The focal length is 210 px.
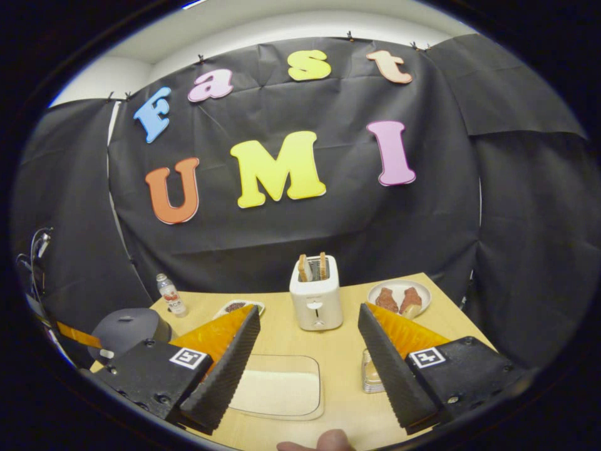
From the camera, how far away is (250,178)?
0.789m

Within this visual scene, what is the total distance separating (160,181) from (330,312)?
3.080 feet

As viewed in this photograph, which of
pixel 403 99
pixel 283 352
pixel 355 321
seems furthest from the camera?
pixel 403 99

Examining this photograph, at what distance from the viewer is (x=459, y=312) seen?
386 millimetres

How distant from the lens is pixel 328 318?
0.467 m

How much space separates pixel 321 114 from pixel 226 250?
30.70 inches

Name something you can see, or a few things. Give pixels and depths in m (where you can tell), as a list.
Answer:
- toaster [315, 295]: 0.454 m
- rice cooker [124, 329]
- rice container [278, 391]
- chopstick holder [370, 376]: 0.252 m

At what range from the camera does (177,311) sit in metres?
0.570

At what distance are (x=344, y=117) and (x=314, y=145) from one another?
0.660 ft

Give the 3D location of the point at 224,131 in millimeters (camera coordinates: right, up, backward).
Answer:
(-335, 465, -748)

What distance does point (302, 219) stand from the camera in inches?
31.58

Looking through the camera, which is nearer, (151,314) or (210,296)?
(151,314)

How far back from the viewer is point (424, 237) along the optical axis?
2.583 ft

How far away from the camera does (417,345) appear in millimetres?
73

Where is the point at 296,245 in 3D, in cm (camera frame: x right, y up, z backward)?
(-1.7, -9.3, -80.9)

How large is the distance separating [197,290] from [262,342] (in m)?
0.570

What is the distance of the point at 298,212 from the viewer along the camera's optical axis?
80.1 cm

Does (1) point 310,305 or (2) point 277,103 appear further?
(2) point 277,103
